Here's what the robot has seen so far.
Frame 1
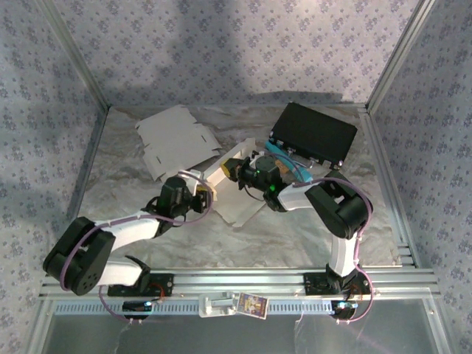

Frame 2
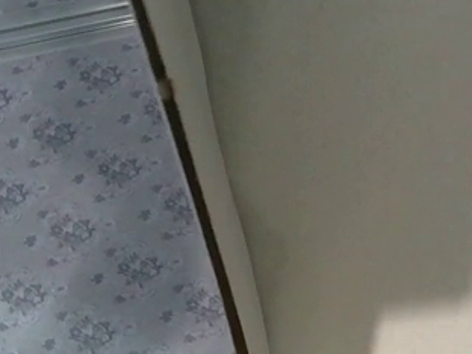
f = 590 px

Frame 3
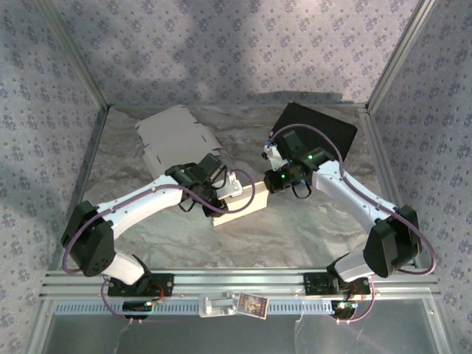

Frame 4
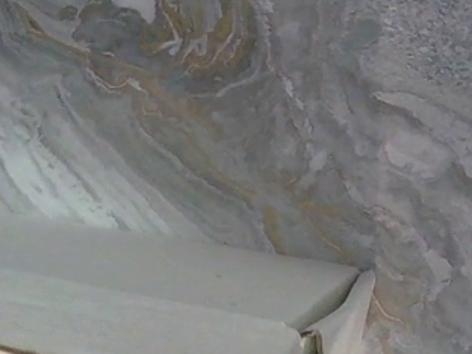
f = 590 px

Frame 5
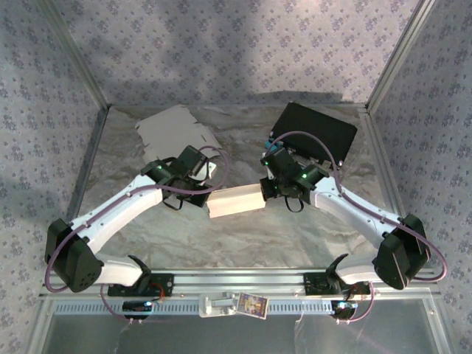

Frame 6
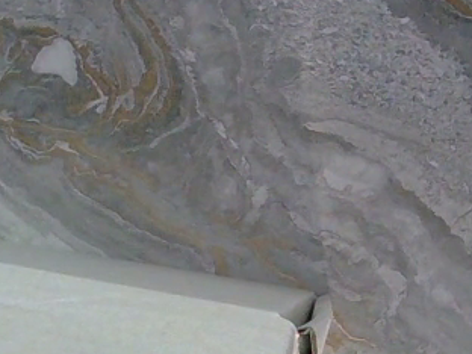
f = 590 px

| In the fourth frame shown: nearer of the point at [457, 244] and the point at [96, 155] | the point at [457, 244] |
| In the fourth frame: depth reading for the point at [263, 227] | 23.6 cm |
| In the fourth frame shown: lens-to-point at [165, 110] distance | 25.2 cm |
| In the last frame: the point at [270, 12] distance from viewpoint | 24.5 cm |
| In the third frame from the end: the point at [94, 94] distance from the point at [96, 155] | 2.6 cm |
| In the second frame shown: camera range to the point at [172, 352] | 63.2 cm |
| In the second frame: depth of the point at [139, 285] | 65.1 cm |
